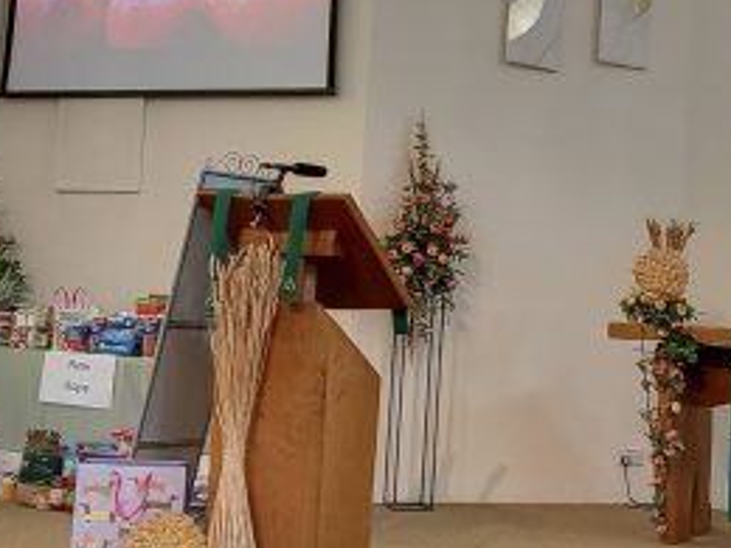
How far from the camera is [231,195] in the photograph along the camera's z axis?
15.5 feet

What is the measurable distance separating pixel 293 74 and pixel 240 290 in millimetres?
3227

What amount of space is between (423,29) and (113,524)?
3.63 m

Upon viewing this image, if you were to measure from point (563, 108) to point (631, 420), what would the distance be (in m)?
1.66

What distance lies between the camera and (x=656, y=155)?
26.6 ft

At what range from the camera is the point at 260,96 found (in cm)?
775

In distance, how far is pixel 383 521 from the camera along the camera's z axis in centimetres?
687

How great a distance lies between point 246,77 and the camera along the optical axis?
7.75 metres

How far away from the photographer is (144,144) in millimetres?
8094

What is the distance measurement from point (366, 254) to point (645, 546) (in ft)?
8.28

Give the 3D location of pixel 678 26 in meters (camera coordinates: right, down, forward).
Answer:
(1.69, -1.34, 8.18)

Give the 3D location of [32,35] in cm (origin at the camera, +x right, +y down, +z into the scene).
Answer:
(-176, -128, 843)

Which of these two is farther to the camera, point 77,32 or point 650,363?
point 77,32

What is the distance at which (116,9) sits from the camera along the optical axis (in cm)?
817

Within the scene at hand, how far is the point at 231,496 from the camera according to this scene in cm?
449

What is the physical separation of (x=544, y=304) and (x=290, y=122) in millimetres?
1566

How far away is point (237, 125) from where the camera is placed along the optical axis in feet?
25.7

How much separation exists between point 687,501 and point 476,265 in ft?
5.53

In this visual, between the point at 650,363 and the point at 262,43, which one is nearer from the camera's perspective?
the point at 650,363

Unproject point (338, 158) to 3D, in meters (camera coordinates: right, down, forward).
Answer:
(-0.12, -0.55, 7.46)
